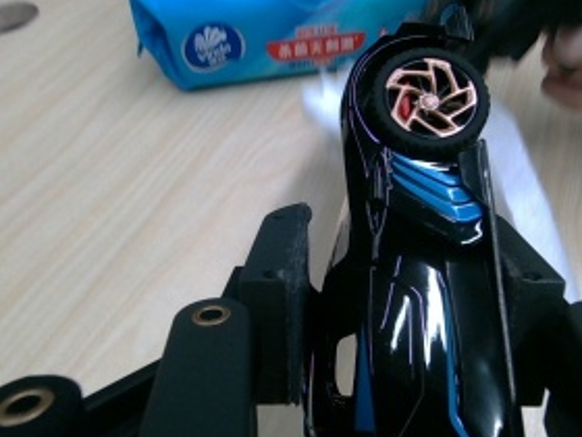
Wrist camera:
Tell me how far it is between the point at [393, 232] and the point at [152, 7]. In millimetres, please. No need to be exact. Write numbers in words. Two hundred thirty millimetres.
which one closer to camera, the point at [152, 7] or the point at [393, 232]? The point at [393, 232].
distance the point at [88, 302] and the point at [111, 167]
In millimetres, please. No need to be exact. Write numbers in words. Eighty-four millimetres.
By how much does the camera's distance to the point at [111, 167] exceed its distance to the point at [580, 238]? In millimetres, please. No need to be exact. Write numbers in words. Sixty-one millimetres.
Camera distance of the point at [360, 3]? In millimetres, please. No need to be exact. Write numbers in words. Two hundred sixty-one millimetres.
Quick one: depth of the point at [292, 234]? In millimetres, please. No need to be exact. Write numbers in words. Ninety millimetres.
